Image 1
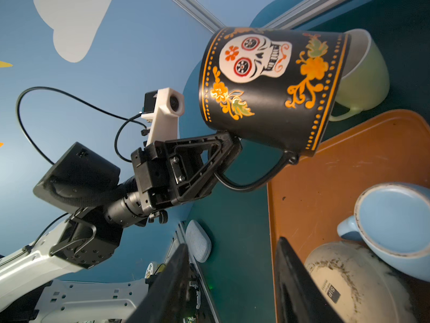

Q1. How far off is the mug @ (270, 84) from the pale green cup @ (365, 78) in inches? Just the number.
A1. 7.8

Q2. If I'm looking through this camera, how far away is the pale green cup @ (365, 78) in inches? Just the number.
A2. 9.1

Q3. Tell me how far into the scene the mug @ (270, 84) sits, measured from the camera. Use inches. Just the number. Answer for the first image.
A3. 5.2

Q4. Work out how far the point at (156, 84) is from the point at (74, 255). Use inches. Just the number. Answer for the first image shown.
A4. 21.3

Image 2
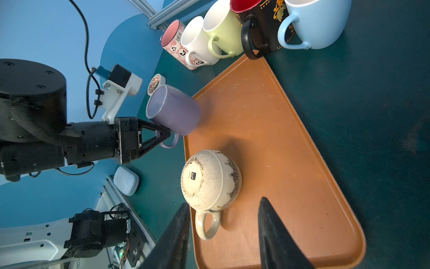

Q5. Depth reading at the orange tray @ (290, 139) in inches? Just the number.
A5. 10.0

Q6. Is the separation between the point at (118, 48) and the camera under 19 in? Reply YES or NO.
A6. NO

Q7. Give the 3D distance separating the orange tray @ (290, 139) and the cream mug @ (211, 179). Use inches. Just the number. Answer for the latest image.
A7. 5.8

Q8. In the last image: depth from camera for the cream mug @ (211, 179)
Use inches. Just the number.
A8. 9.1

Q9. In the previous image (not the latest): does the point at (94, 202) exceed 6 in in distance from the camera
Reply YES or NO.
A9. YES

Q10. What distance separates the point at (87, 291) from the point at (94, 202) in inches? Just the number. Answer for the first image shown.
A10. 10.2

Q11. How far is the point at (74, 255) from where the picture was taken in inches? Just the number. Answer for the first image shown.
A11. 9.9

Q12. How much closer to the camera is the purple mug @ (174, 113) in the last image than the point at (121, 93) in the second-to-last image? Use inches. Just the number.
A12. 12.4

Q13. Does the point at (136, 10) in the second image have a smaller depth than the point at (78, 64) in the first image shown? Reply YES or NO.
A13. NO

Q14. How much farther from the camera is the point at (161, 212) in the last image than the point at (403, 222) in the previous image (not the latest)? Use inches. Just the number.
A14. 9.8

